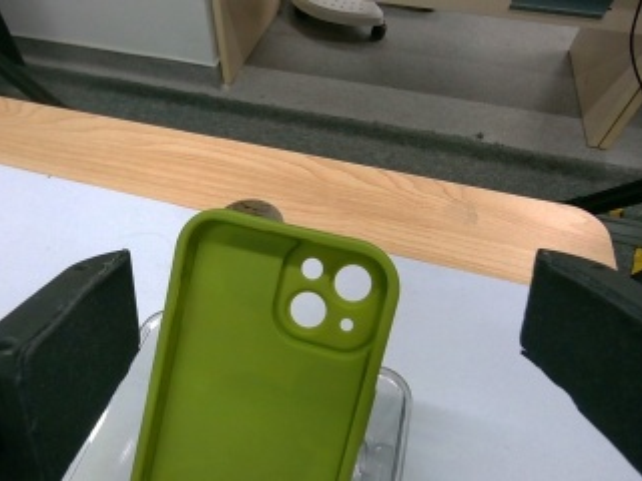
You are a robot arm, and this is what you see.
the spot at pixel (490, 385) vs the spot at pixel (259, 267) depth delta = 7.5 cm
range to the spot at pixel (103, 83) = 148.6 cm
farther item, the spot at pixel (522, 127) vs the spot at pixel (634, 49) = the spot at pixel (522, 127)
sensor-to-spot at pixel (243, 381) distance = 15.4 cm
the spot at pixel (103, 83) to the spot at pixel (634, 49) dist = 159.4 cm
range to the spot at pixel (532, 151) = 134.2 cm
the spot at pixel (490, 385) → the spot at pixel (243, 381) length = 13.7 cm
